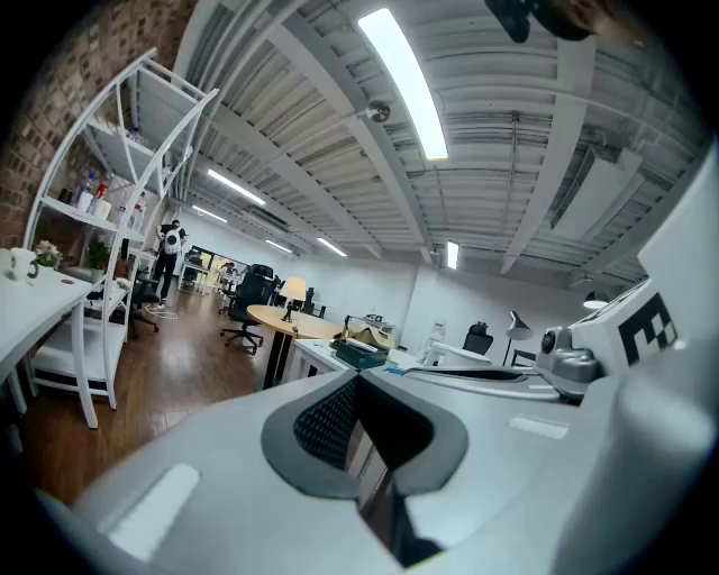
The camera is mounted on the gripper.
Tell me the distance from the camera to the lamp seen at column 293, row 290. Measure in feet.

4.1 feet

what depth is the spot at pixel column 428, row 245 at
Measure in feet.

12.0 feet

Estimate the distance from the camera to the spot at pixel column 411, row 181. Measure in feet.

7.4 feet

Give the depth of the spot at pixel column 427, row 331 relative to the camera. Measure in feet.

13.6 feet

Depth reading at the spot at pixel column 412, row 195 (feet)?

7.9 feet

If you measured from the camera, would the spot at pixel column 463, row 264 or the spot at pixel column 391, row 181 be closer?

The spot at pixel column 391, row 181

